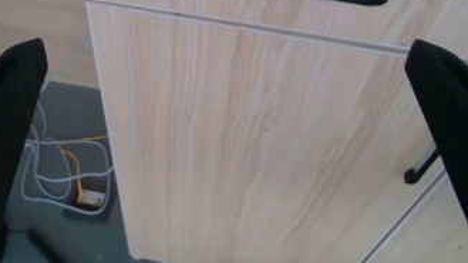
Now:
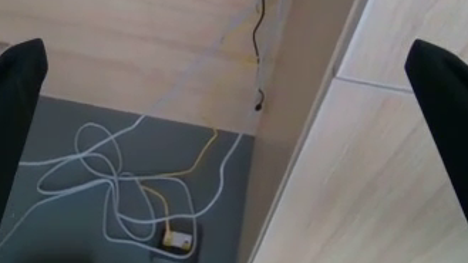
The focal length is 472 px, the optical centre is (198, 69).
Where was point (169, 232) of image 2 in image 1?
[83, 190]
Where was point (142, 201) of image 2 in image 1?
[61, 163]
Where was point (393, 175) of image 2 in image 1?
[182, 100]
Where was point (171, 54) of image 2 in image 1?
[82, 21]
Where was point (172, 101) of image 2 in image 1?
[94, 69]
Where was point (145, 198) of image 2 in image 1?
[65, 160]
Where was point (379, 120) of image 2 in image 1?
[142, 42]
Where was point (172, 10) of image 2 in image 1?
out of view
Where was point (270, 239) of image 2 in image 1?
[122, 177]
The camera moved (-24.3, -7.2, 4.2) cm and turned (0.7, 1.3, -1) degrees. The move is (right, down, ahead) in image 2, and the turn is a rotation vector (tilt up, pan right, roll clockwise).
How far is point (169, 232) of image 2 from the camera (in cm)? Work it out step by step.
In image 1: (83, 190)
Lens distortion: small
With the camera's turn undone = (83, 190) rotated by (-0.7, -1.3, 1) degrees = (69, 195)
Disparity in x = 69 - 169 = -100 px
Pixels from centre = 69 - 198 = -129 px
Depth = (focal length * move right - pixels from centre * move ahead) / disparity = (472 * (-24.3) - (-129) * 4.2) / (-100) = (-11469.6 - (-541.8)) / (-100) = -10927.8 / (-100) = 109.3 cm
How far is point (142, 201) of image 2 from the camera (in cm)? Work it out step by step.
In image 1: (61, 163)
Lens distortion: small
With the camera's turn undone = (61, 163) rotated by (-0.7, -1.3, 1) degrees = (47, 167)
Disparity in x = 47 - 142 = -95 px
Pixels from centre = 47 - 198 = -151 px
Depth = (focal length * move right - pixels from centre * move ahead) / disparity = (472 * (-24.3) - (-151) * 4.2) / (-95) = (-11469.6 - (-634.2)) / (-95) = -10835.4 / (-95) = 114.1 cm
